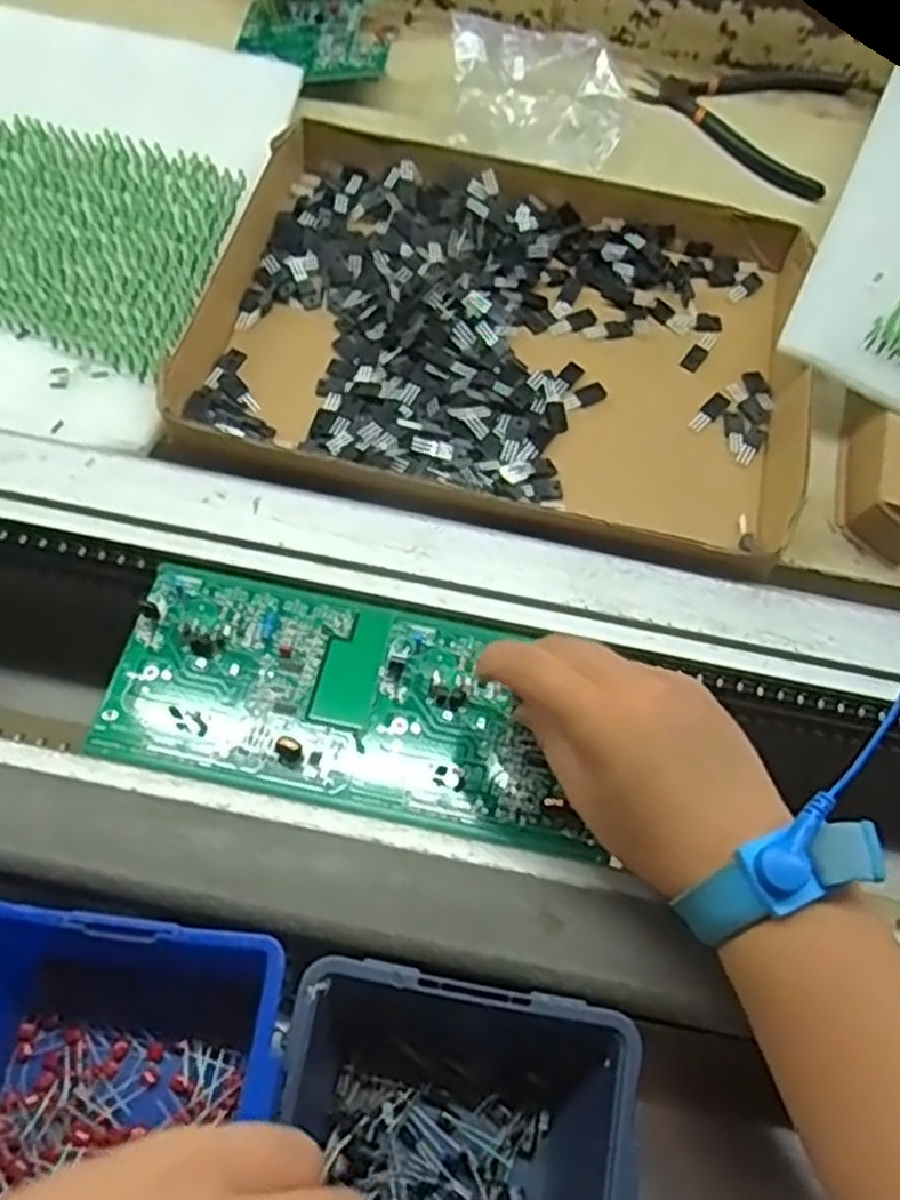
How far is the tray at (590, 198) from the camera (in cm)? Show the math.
Opposite edges: (201, 292), (810, 420)
Actual span across the line of sight: about 33.7 cm
Span in the image = sqrt((810 - 201)^2 + (420 - 292)^2) = 622 px
Focal length: about 860 px
Depth = focal length * actual span / span in the image = 860 * 33.7 / 622 = 46.6 cm
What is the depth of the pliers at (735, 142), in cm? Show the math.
Opposite edges: (637, 74), (824, 196)
Actual span across the line of sight: about 15.0 cm
Span in the image = sqrt((824 - 637)^2 + (196 - 74)^2) = 223 px
Depth = focal length * actual span / span in the image = 860 * 15.0 / 223 = 57.8 cm
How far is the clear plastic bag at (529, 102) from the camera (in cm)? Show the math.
Opposite edges: (455, 96), (628, 96)
Actual span across the line of sight: about 10.5 cm
Span in the image = 628 - 455 = 173 px
Depth = focal length * actual span / span in the image = 860 * 10.5 / 173 = 52.2 cm
